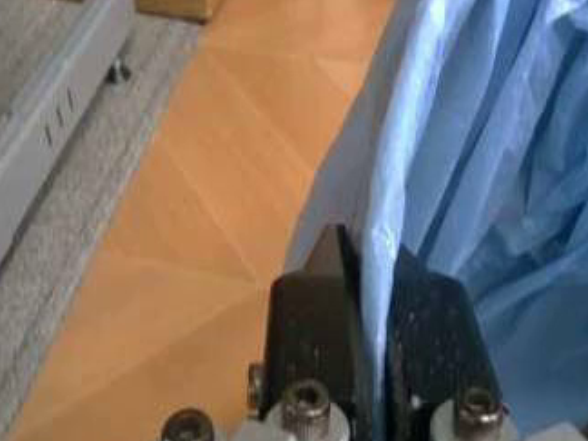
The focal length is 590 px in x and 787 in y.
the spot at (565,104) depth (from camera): 18 centimetres.
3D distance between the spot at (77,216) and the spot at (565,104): 65 centimetres.
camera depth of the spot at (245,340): 62 centimetres.
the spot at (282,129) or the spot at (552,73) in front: The spot at (552,73).
